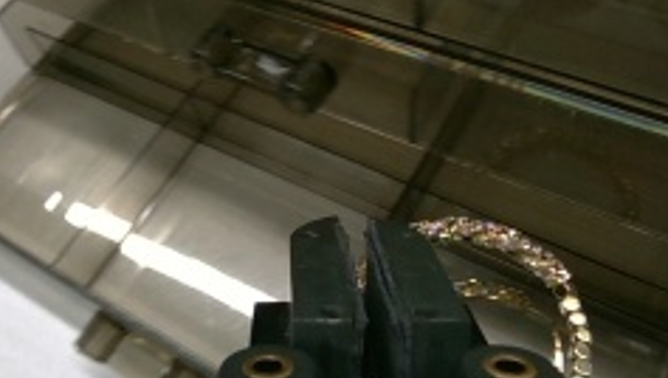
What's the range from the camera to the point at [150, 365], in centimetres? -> 14.1
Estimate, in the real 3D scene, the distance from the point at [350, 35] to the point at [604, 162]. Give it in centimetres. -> 5.4
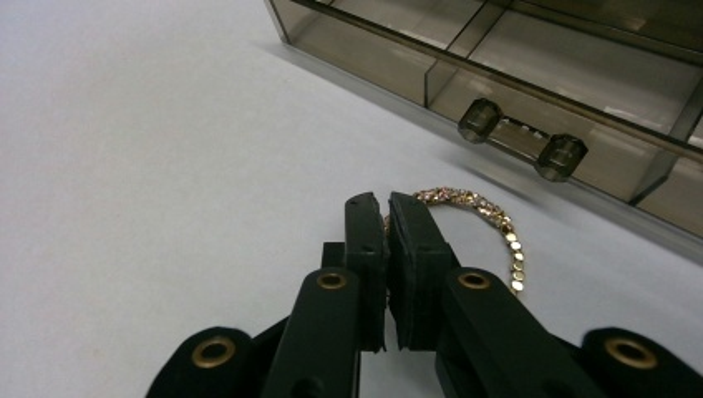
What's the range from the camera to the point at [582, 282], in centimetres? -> 9.9
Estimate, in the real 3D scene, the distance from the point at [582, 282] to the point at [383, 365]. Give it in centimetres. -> 6.0
